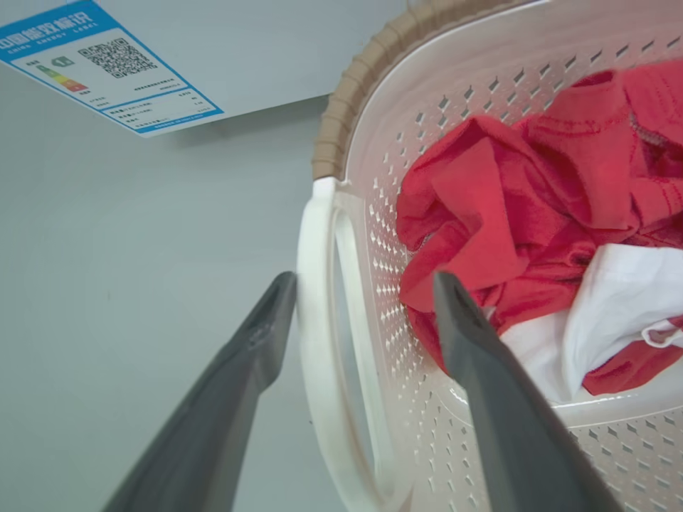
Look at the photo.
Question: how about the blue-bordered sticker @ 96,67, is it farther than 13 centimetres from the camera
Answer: yep

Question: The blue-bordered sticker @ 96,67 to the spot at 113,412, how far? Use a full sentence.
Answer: The Euclidean distance from the blue-bordered sticker @ 96,67 to the spot at 113,412 measures 26.5 centimetres.

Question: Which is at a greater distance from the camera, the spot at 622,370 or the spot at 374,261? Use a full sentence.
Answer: Checking the spot at 622,370 against the spot at 374,261, the farther from the camera turns out to be the spot at 622,370.

